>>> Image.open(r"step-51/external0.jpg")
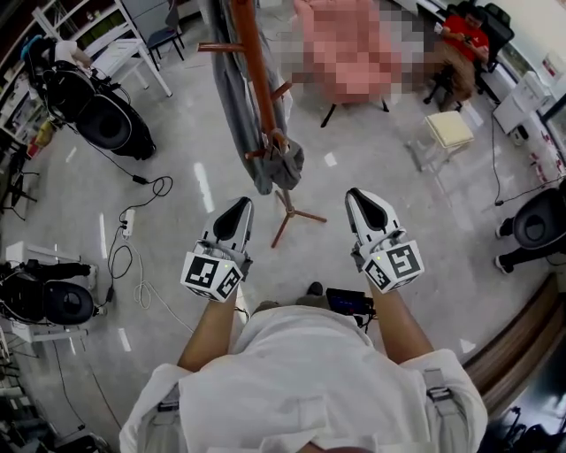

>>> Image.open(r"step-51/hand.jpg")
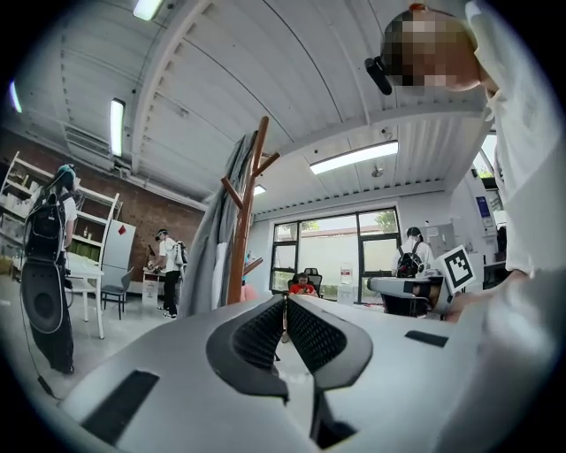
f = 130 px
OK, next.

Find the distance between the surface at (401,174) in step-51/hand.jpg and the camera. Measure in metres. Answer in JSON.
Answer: {"result_m": 2.04}
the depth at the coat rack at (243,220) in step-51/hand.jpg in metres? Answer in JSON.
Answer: {"result_m": 0.33}
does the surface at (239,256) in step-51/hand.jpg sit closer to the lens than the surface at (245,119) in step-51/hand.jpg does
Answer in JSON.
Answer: {"result": true}
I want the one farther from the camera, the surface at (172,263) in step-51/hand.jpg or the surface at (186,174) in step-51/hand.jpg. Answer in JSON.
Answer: {"result": "surface at (186,174) in step-51/hand.jpg"}
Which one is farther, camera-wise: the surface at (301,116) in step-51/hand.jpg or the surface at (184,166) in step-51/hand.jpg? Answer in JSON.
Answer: {"result": "surface at (184,166) in step-51/hand.jpg"}
